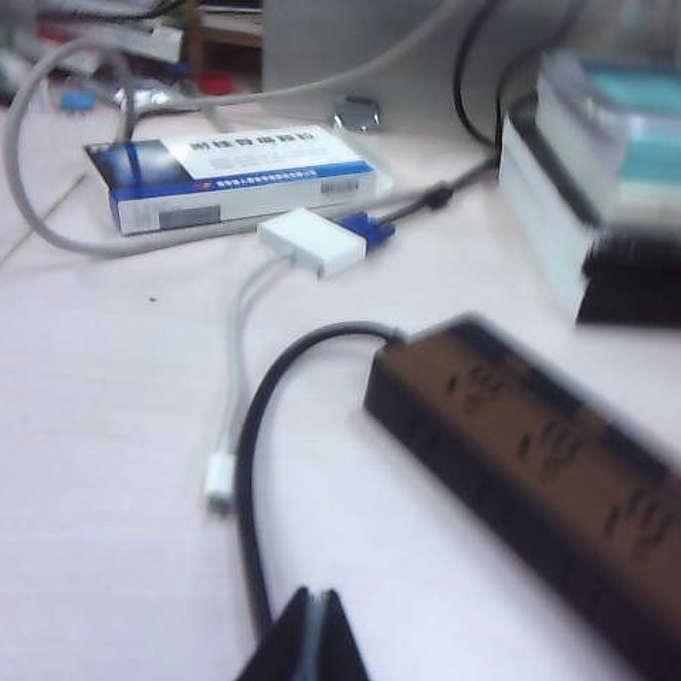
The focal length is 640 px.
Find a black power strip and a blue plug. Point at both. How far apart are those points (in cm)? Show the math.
Black power strip: at (595, 497), depth ≈ 24.9 cm
Blue plug: at (369, 229), depth ≈ 43.1 cm
Offset in the image plane ≈ 16.3 cm
Depth offset = 43.1 − 24.9 = 18.2 cm
Straight-line distance = √(offset in the image plane² + depth offset²) = √(16.3² + 18.2²) = 24.4 cm
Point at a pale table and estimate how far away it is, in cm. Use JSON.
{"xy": [71, 427], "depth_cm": 28.2}
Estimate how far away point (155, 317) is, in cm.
35.0
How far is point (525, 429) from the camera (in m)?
0.274
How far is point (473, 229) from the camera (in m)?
0.479
